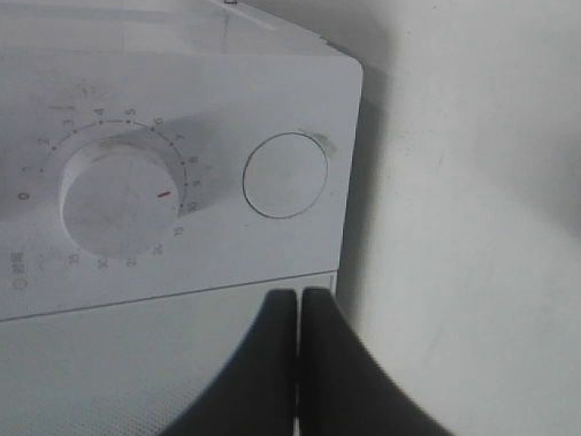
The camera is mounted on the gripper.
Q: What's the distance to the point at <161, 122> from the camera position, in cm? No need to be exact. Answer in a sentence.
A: From where the picture was taken, the point at <161, 122> is about 19 cm away.
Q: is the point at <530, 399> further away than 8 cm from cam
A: Yes
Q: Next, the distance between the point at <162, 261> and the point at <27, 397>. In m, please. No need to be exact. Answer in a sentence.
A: The direct distance between the point at <162, 261> and the point at <27, 397> works out to 0.07 m.
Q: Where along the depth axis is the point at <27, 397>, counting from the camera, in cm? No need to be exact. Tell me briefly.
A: The point at <27, 397> is at a depth of 22 cm.
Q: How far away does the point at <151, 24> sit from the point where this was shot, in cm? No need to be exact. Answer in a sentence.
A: The camera is separated from the point at <151, 24> by 23 cm.
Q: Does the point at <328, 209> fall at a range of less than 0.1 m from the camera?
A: No
